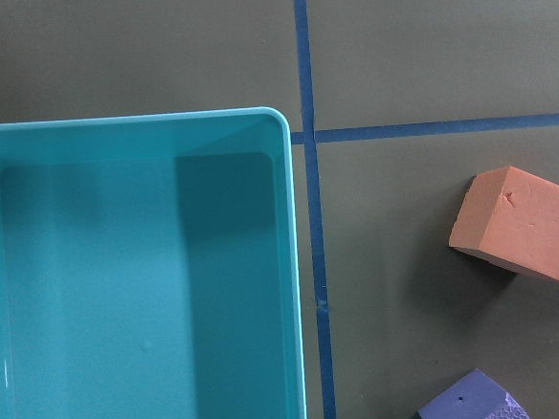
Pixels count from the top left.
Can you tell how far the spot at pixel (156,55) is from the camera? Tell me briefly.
Around 14.3 inches.
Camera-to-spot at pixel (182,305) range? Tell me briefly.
Around 14.1 inches.
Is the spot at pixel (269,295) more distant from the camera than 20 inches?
No.
